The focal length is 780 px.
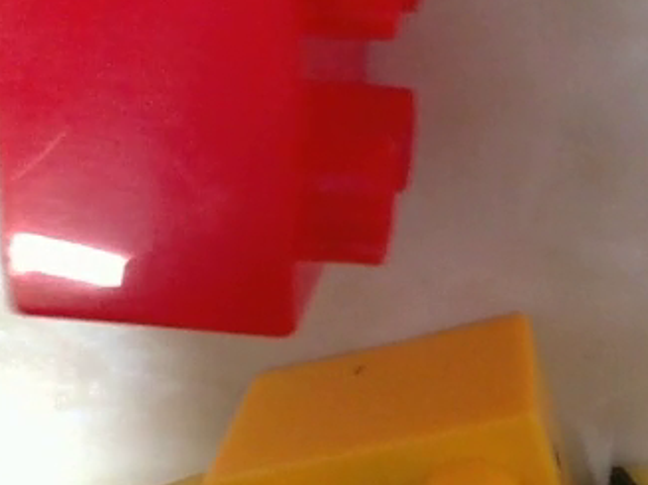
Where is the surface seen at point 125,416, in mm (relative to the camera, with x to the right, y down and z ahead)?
(-23, 21, 98)

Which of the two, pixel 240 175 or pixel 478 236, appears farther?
pixel 478 236

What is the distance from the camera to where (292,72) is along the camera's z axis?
4.6 centimetres

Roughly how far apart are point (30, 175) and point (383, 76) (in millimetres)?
37

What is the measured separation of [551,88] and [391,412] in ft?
0.11

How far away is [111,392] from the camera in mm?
97

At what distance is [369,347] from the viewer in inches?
3.47

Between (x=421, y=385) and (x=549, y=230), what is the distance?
2.1 centimetres

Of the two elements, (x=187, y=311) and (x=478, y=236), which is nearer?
(x=187, y=311)

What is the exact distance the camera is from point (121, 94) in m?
0.05

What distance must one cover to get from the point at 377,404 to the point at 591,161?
0.03 metres

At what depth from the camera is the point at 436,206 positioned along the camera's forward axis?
0.08 m

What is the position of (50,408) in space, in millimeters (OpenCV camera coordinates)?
(-32, 20, 100)

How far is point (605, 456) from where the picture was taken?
88 millimetres

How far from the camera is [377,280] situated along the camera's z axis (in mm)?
85

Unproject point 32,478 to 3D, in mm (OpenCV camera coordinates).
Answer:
(-36, 29, 105)

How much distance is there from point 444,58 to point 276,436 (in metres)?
0.04

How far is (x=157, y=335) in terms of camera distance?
0.09 metres

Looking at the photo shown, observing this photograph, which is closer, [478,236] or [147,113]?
[147,113]

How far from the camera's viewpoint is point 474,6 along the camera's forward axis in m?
0.07

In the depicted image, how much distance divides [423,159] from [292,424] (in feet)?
0.10
